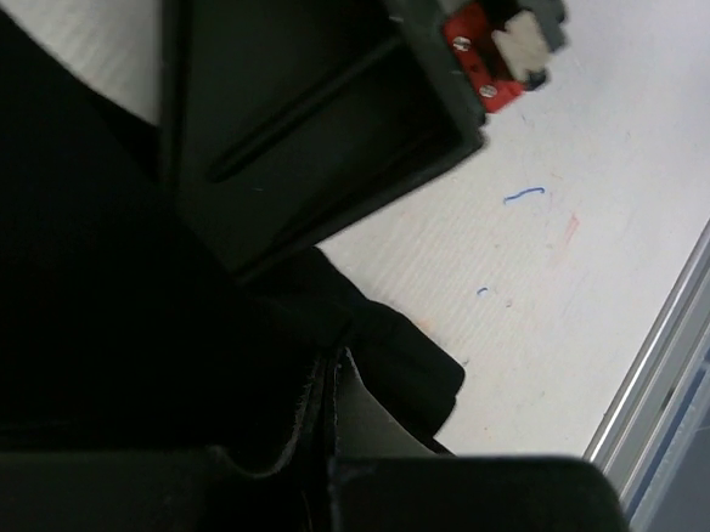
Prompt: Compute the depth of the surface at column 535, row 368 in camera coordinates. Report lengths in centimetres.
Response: 22.5 centimetres

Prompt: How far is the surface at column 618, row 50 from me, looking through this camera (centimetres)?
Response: 21.6 centimetres

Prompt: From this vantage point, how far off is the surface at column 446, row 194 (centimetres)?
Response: 18.2 centimetres

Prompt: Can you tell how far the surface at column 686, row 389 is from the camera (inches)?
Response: 11.5 inches

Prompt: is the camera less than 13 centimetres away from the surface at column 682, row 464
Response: No

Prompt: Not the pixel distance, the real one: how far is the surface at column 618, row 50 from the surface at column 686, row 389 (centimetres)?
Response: 21.2 centimetres

